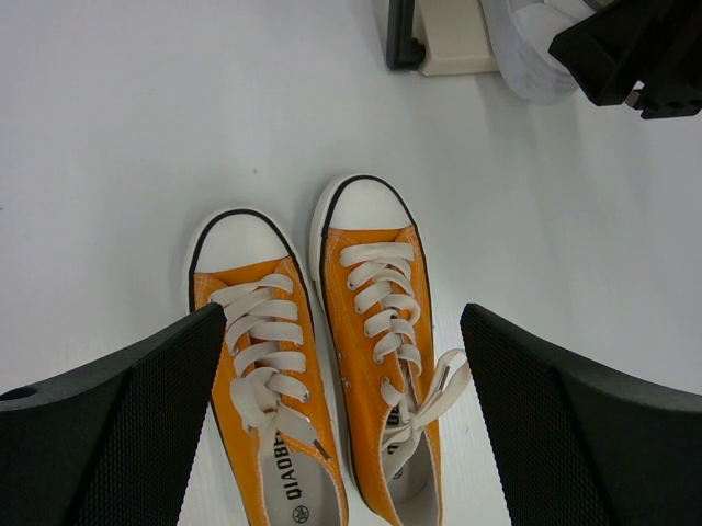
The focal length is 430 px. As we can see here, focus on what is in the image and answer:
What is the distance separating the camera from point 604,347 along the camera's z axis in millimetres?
383

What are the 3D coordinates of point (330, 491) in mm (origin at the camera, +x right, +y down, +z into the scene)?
(-15, 154, 291)

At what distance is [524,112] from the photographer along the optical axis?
398 mm

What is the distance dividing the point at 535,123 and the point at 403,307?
0.240 meters

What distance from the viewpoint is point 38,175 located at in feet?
0.986

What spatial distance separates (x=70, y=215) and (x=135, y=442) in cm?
27.2

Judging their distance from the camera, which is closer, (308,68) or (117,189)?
(117,189)

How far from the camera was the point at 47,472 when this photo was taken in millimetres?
64

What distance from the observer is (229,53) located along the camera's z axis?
1.127 ft

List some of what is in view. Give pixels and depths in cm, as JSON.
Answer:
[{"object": "orange sneaker", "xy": [342, 329], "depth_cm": 29.3}]

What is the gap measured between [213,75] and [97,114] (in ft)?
0.298

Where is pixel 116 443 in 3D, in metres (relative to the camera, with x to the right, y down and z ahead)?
(-0.045, 0.034, 0.082)

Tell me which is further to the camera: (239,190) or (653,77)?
(239,190)

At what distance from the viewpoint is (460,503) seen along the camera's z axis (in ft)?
1.107

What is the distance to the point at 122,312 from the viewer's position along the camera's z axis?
0.985 feet

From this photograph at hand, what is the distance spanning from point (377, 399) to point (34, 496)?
22.0 cm

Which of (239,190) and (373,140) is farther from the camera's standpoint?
(373,140)

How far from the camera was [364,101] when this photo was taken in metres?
0.364
